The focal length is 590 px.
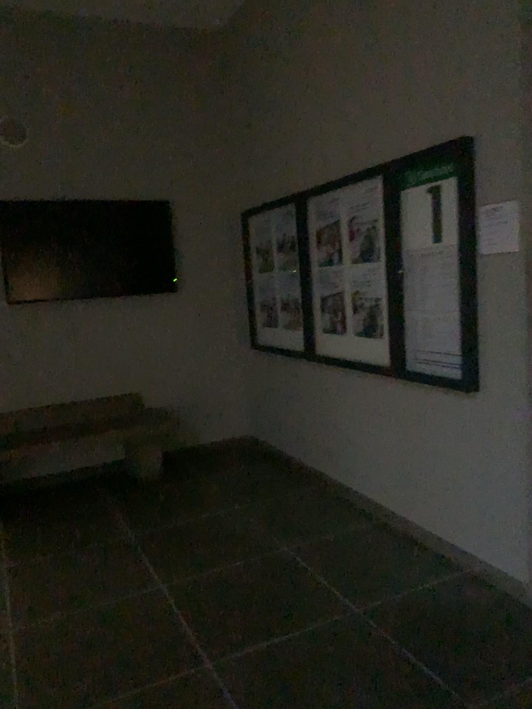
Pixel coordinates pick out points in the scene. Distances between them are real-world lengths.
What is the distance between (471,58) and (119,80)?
2946mm

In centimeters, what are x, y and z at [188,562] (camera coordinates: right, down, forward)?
(-40, 113, 308)

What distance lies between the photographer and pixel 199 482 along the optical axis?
14.1 feet

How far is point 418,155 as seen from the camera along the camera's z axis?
283cm

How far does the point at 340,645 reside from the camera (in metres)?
2.33

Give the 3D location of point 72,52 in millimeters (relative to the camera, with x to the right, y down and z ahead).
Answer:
(-1421, -2169, 4340)

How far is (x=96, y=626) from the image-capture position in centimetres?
257

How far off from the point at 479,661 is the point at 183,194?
3.86 m

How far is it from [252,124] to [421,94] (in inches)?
79.4

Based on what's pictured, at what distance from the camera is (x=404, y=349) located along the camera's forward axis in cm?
312

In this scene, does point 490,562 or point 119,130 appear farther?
point 119,130

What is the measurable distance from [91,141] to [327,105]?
1.93 metres

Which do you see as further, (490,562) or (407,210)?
(407,210)

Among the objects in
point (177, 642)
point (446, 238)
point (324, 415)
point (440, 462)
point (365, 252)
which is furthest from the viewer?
point (324, 415)

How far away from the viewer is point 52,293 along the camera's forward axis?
14.4ft

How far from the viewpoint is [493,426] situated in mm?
2621

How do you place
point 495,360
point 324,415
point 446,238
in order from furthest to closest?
point 324,415
point 446,238
point 495,360

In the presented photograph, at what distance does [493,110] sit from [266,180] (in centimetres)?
223

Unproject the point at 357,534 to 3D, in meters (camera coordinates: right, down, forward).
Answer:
(0.51, 1.04, 3.26)

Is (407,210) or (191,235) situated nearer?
(407,210)

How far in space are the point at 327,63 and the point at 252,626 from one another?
3049mm

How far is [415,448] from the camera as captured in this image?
315cm

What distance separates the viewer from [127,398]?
4723 millimetres
